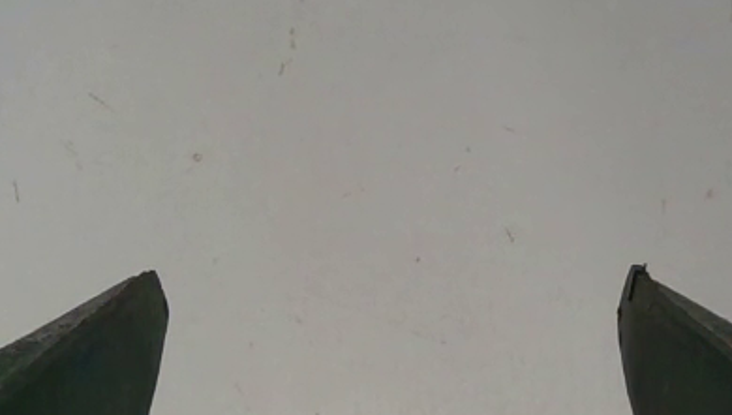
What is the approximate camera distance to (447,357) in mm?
330

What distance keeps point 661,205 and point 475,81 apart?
0.086 metres

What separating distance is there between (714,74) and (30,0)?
311 mm

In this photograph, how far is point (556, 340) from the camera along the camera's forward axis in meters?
0.314

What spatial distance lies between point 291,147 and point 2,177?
0.523 ft

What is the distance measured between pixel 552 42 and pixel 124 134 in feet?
0.654

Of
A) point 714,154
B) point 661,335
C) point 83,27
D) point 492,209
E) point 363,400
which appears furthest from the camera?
point 83,27

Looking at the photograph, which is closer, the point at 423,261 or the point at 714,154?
the point at 714,154

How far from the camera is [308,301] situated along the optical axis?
1.152ft

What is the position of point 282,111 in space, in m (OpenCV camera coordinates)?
(-0.036, -0.041, 0.350)

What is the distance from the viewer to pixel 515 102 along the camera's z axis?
315mm

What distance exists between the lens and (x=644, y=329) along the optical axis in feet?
0.438

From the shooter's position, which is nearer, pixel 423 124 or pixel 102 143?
pixel 423 124

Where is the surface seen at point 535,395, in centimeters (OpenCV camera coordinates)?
(6.7, 7.4, 31.9)

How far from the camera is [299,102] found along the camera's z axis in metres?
0.347

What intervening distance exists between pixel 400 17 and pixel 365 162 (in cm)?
6.1

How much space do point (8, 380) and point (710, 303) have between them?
260 mm

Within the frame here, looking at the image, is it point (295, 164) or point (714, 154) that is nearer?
point (714, 154)

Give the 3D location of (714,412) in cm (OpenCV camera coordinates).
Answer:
(4.5, 2.7, 10.4)

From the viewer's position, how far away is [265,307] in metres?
0.359

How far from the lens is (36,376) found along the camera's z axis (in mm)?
98

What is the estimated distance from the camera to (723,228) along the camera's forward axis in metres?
0.290

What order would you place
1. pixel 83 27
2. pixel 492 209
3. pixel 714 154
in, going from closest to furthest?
pixel 714 154
pixel 492 209
pixel 83 27
